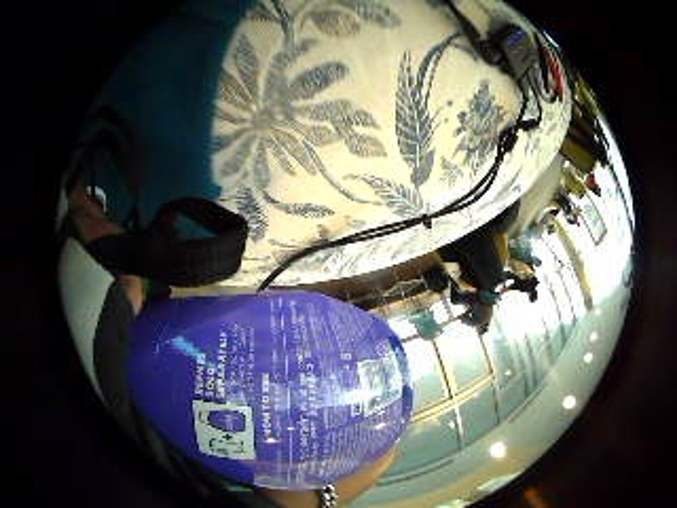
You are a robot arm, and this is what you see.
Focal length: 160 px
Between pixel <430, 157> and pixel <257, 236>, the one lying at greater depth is pixel <257, 236>.
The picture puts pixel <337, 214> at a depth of 142 millimeters.
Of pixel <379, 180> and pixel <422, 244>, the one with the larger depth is pixel <422, 244>.
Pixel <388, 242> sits 199 millimeters from the camera.
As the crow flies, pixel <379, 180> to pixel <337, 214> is 47 millimeters.
